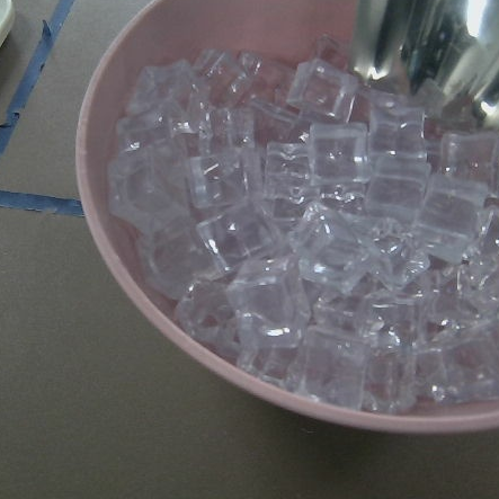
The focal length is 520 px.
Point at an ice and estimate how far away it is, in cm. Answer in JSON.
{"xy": [337, 144], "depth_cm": 21.9}
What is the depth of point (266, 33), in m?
0.24
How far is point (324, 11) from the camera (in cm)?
23.7
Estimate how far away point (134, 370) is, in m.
0.23
